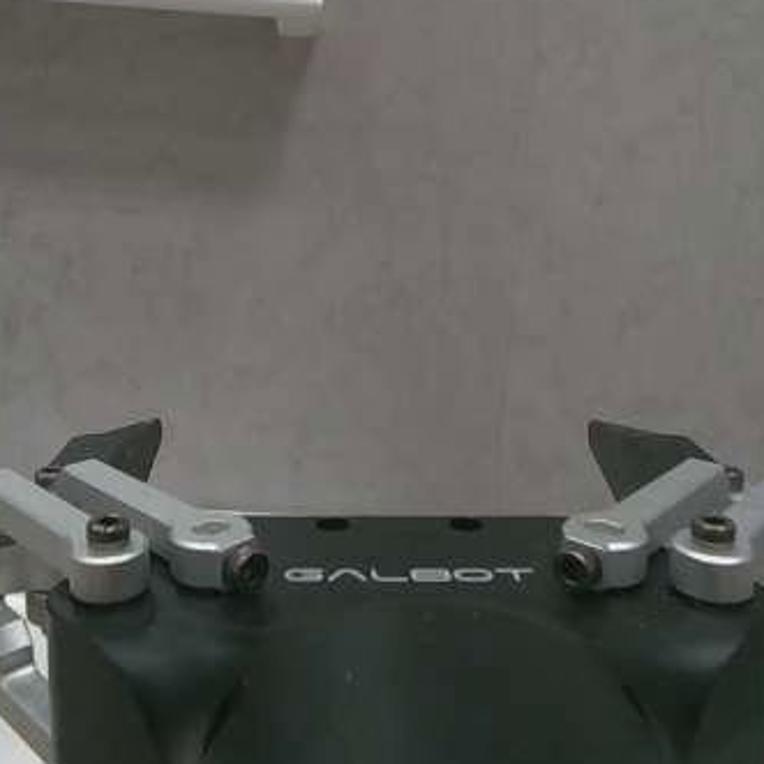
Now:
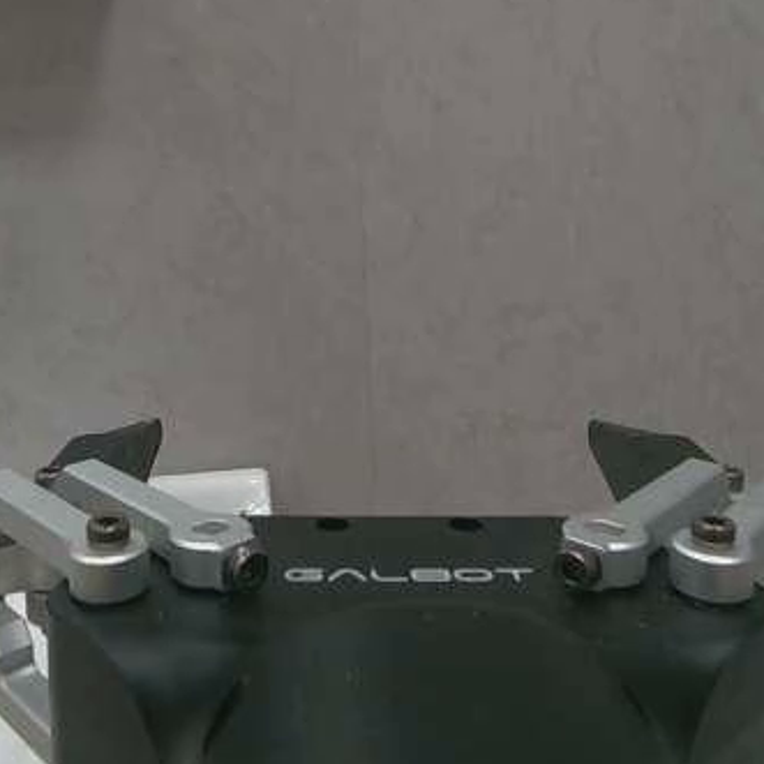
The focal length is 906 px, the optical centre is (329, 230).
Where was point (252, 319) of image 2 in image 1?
[397, 378]
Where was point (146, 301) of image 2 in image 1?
[301, 349]
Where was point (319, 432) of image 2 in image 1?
[445, 493]
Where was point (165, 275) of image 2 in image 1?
[321, 327]
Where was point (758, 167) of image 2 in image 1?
out of view
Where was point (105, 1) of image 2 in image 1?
[299, 66]
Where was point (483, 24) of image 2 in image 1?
[656, 124]
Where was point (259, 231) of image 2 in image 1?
[414, 297]
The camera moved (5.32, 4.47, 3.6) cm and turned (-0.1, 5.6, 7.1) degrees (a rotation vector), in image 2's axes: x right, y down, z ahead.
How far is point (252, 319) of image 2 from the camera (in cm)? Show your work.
Match in image 1: (397, 378)
Lens distortion: small
With the camera's turn undone = (397, 378) rotated by (0.1, -5.6, -7.1) degrees = (326, 372)
Parallax in x = 326 - 252 = 74 px
Pixels from centre = 326 - 329 = -3 px
Depth = (focal length * move right - pixels from centre * move ahead) / parallax = (906 * 5.32 - (-3) * 3.6) / 74 = (4819.92 - (-10.8)) / 74 = 4830.72 / 74 = 65.3 cm
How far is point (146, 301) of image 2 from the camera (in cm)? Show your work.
Match in image 1: (301, 349)
Lens distortion: small
With the camera's turn undone = (301, 349) rotated by (0.1, -5.6, -7.1) degrees = (227, 356)
Parallax in x = 227 - 146 = 81 px
Pixels from centre = 227 - 329 = -102 px
Depth = (focal length * move right - pixels from centre * move ahead) / parallax = (906 * 5.32 - (-102) * 3.6) / 81 = (4819.92 - (-367.2)) / 81 = 5187.12 / 81 = 64.0 cm
